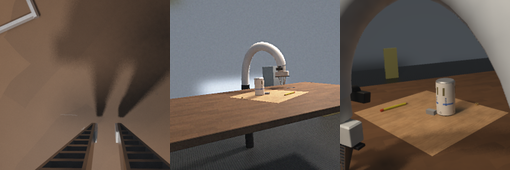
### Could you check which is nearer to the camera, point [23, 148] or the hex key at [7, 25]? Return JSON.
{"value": "hex key at [7, 25]"}

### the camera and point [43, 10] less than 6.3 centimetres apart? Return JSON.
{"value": false}

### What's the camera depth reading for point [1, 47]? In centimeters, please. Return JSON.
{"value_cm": 16.3}

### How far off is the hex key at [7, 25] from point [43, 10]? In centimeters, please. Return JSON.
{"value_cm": 3.3}

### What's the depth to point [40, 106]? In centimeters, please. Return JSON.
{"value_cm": 16.7}

